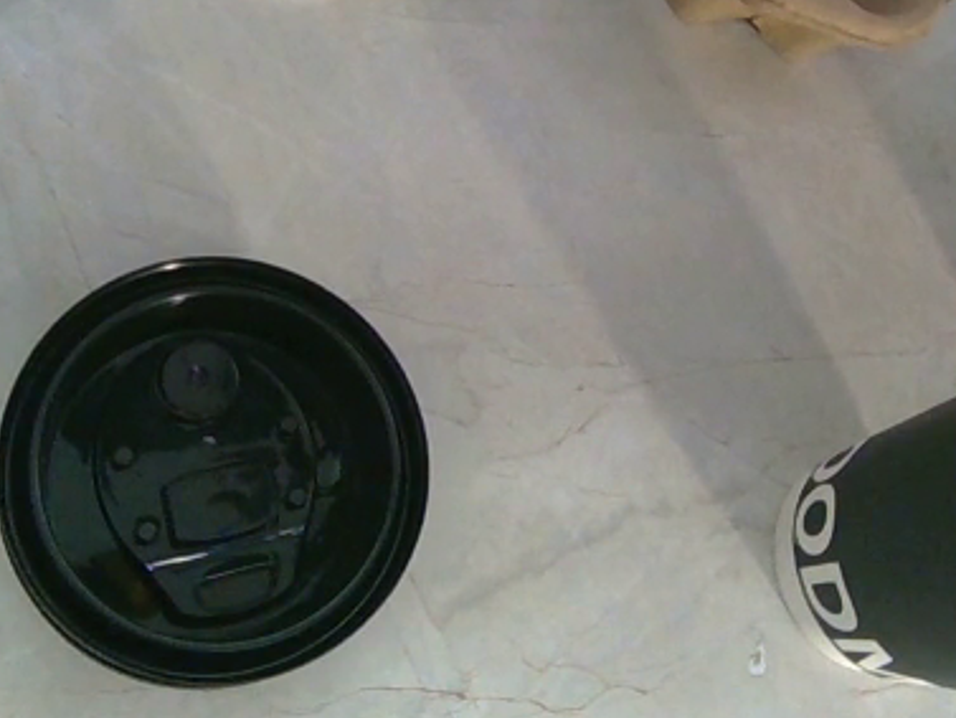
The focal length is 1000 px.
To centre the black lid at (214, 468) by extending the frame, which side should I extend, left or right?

left

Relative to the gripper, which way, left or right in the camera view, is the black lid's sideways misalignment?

left

